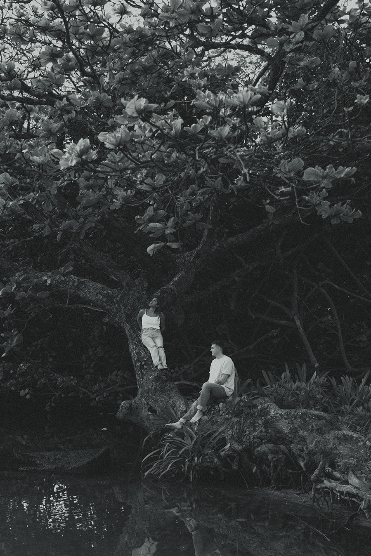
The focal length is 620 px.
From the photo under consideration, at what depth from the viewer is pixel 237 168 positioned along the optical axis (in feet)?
23.5

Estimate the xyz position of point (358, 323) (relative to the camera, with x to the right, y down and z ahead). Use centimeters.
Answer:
(351, 92, 1267)

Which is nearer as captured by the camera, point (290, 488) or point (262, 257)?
point (290, 488)

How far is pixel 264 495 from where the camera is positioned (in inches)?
289

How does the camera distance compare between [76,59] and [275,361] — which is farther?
[275,361]

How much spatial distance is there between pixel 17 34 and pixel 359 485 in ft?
23.6

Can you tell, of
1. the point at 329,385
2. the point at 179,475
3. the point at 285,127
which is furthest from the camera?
the point at 329,385

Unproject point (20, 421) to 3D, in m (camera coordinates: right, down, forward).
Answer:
(-3.36, 2.92, 12.64)

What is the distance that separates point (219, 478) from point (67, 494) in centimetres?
192

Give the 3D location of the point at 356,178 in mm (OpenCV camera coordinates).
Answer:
(3072, -1785, 11268)

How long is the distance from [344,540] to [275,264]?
6.75 meters

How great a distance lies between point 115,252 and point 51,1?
17.7 feet

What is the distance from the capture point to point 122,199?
7.28 meters

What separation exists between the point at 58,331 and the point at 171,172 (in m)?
7.06

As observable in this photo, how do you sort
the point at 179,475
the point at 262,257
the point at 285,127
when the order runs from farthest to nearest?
1. the point at 262,257
2. the point at 179,475
3. the point at 285,127

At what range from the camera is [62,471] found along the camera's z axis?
8683 millimetres

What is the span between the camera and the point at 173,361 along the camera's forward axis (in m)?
12.6

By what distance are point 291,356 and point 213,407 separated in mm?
4320

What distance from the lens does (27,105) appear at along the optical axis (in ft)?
32.2

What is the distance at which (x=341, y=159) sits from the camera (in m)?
9.94

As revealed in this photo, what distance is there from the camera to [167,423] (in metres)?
9.05

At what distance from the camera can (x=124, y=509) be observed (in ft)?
22.5

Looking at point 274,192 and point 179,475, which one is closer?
point 179,475
